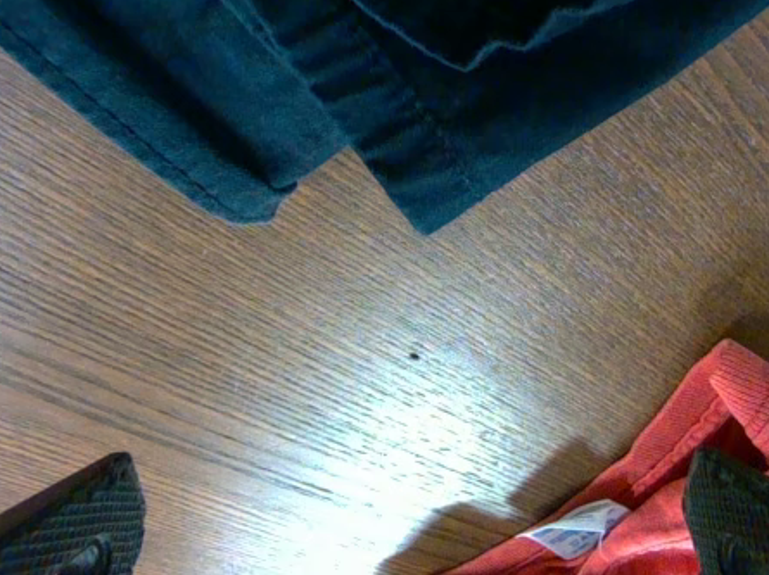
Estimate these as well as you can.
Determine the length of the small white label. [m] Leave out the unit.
0.034

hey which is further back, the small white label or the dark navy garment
small white label

